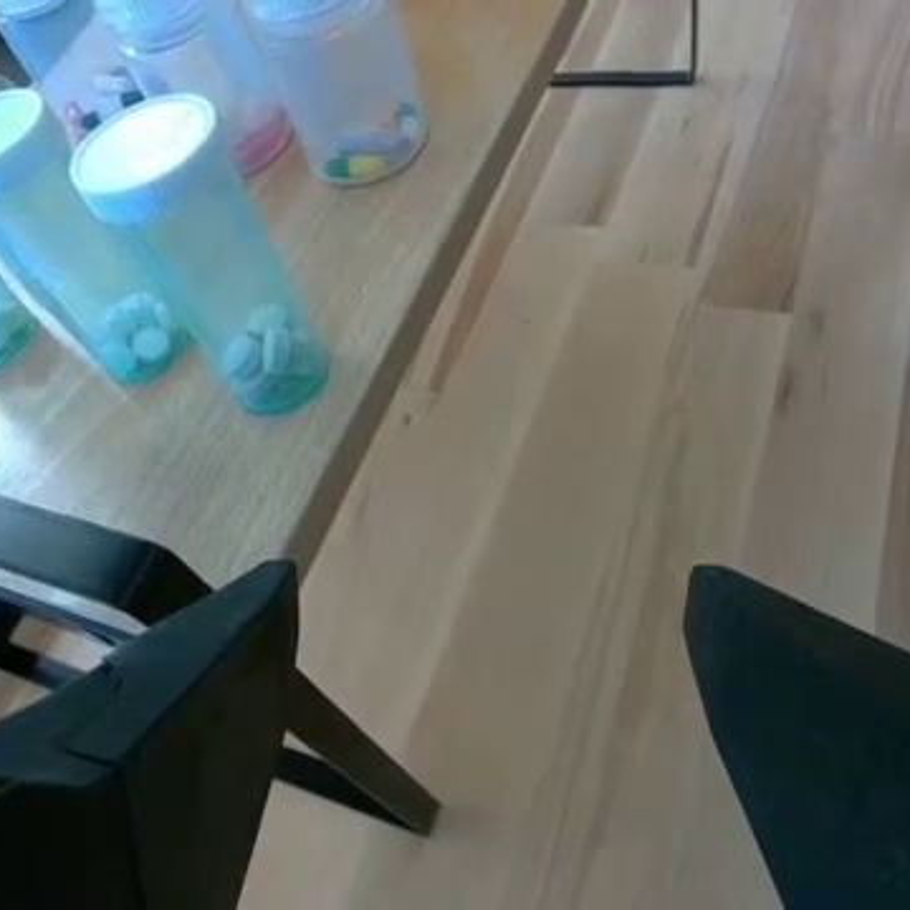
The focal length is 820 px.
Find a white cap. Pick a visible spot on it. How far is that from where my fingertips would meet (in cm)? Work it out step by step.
Where the fingertips would meet: at (511, 604), depth ≈ 11.0 cm
White cap: at (140, 155), depth ≈ 13.1 cm
Ahead = object depth - fingertip depth = 13.1 - 11.0 = 2.1 cm
Right of the fingertips ≈ -5.8 cm
Down from the fingertips ≈ -6.8 cm
Straight-line distance = sqrt(ahead^2 + right^2 + down^2) = sqrt(2.1^2 + (-5.8)^2 + (-6.8)^2) = 9.2 cm
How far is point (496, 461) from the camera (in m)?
0.337
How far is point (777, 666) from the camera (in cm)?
8.4
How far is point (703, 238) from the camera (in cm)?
37.7
